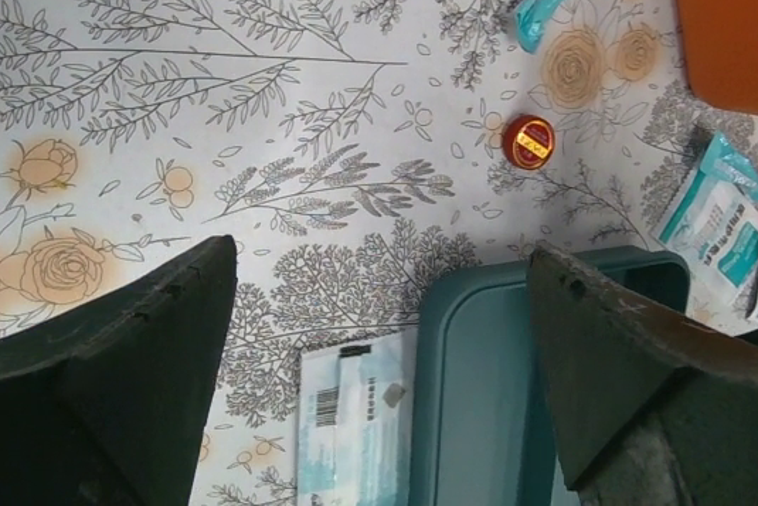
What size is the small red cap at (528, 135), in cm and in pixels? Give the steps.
Physical span ≈ 2.6 cm
Opposite edges: (528, 115), (528, 169)
Span in pixels = 169 - 115 = 54 px
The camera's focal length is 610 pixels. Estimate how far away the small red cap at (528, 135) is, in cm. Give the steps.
Distance from the camera = focal length * physical span / span in pixels = 610 * 2.6 / 54 = 29.4 cm
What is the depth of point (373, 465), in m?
0.30
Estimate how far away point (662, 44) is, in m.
0.32
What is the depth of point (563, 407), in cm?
11.7
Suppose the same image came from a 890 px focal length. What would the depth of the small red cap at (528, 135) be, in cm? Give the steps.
Distance from the camera = focal length * physical span / span in pixels = 890 * 2.6 / 54 = 42.9 cm
